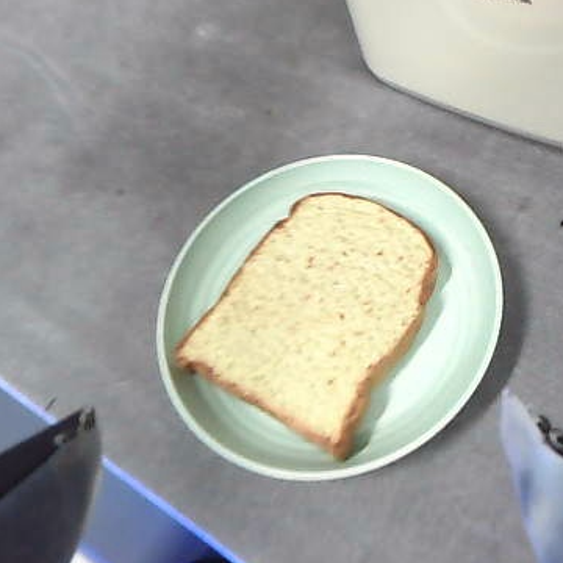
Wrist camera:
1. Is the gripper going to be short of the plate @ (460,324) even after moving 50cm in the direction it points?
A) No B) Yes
A
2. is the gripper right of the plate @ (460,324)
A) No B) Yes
A
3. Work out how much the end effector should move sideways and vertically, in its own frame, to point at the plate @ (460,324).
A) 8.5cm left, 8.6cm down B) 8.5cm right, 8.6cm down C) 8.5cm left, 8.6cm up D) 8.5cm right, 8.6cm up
B
